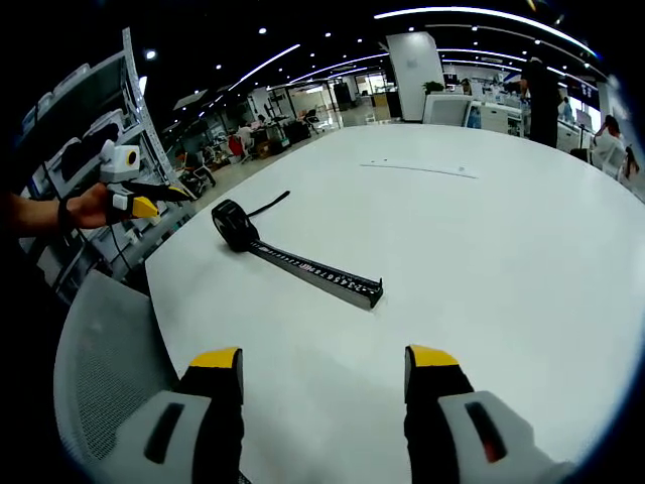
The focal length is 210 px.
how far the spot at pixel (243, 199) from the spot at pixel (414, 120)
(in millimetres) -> 5467 mm
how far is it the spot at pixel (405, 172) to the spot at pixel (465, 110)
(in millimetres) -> 997 mm
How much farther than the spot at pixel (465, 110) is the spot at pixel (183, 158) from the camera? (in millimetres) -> 2988 mm
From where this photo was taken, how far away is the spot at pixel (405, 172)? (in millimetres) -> 437 mm
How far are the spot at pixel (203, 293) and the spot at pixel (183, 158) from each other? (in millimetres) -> 5171 mm
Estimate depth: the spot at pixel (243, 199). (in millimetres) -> 577 mm
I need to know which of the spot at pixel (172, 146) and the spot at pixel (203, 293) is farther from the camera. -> the spot at pixel (172, 146)
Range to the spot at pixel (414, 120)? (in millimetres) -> 4341 mm
